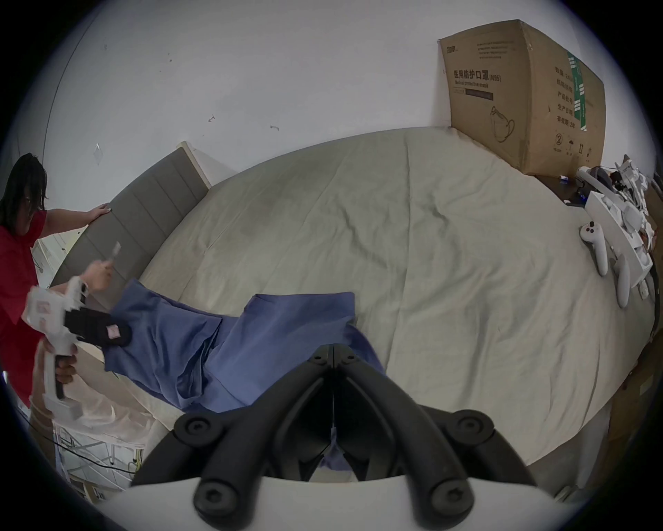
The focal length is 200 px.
Of pixel (380,355) and the blue shirt located at (250,344), which is a longer way from the camera? The farther one is the blue shirt located at (250,344).
Of pixel (299,179) and pixel (281,169), which is a longer way from the camera? The farther one is pixel (281,169).
Of pixel (491,225) and pixel (388,159), which is a longer way from the camera? The farther one is pixel (388,159).
What's the camera depth reading for pixel (448,280) in millimetres? Roughly is fine. Pixel (448,280) sits about 238 mm away.
Estimate depth: pixel (491,249). Measure in millimetres. Roughly is fine. Its depth is about 244 mm.
